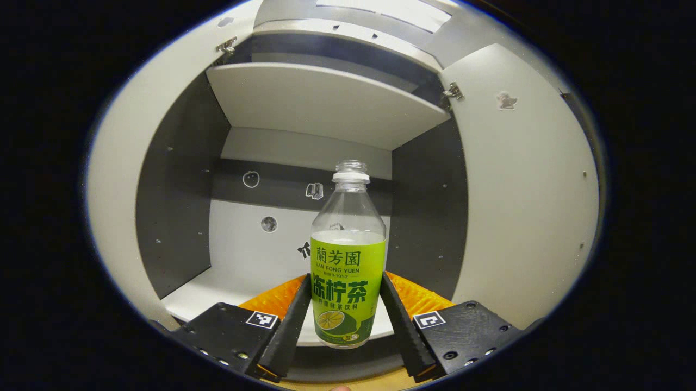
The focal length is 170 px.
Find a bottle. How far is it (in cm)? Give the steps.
Position in the image: (349, 228)
Edge pixels: (310, 253), (384, 255)
Size in the image = sqrt((384 - 310)^2 + (255 - 253)^2) = 74 px
Actual size ≈ 5.3 cm
Depth = focal length * actual size / size in the image = 170 * 5.3 / 74 = 12.2 cm
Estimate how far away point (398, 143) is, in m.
0.432
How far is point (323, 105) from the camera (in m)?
0.295
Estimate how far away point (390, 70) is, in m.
0.301
